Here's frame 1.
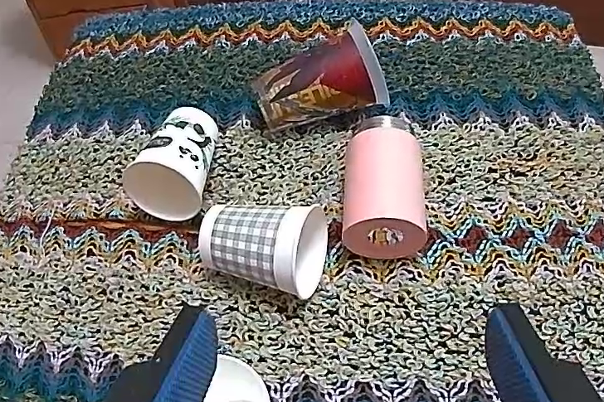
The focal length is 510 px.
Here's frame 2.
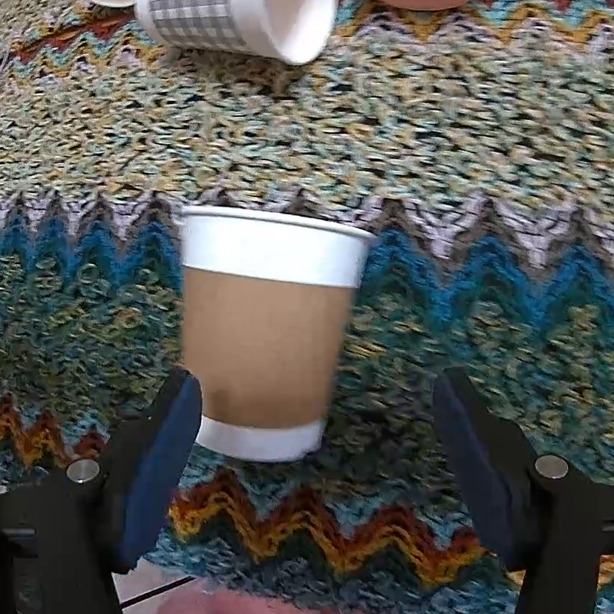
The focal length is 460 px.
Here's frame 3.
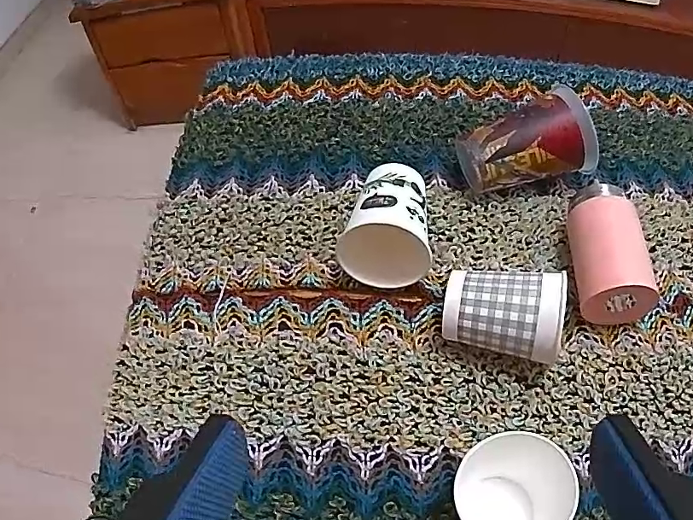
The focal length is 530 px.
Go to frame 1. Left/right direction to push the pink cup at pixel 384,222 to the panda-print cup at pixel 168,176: left.
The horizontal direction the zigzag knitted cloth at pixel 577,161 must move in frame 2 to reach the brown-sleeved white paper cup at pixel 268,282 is left.
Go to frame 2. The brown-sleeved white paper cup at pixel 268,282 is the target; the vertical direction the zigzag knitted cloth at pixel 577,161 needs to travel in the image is down.
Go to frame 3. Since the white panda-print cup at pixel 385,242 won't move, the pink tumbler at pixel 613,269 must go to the left in the image to meet it.
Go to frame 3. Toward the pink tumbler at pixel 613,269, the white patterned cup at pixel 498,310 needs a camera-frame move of 9.1cm to the right, 3.0cm up and 1.5cm forward.
